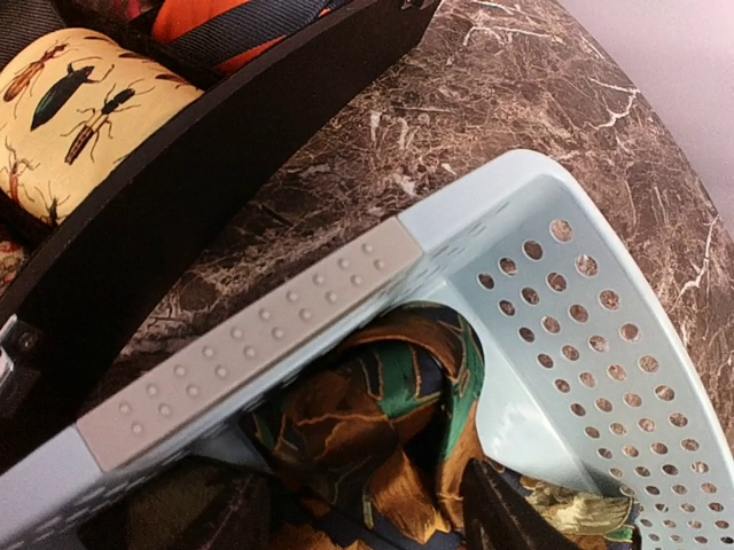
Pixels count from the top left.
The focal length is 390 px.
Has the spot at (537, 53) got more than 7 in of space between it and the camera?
yes

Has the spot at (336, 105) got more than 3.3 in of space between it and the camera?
yes

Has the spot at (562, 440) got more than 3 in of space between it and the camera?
yes

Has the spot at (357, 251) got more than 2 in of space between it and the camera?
yes

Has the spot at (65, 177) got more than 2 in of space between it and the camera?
yes

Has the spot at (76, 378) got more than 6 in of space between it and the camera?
no

